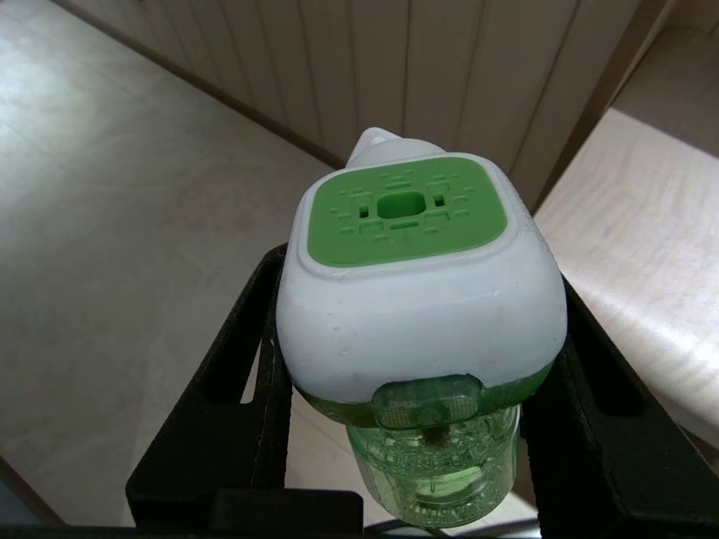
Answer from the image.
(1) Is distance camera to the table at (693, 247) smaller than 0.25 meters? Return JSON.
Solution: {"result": false}
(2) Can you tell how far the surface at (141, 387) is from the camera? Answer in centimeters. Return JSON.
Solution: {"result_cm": 117.0}
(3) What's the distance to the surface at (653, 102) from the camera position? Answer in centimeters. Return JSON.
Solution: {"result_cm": 47.0}
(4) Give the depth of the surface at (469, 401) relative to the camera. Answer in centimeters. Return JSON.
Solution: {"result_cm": 8.0}
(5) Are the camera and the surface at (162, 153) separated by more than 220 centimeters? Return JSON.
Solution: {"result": false}
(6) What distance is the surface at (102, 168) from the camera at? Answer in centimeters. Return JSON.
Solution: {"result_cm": 147.0}
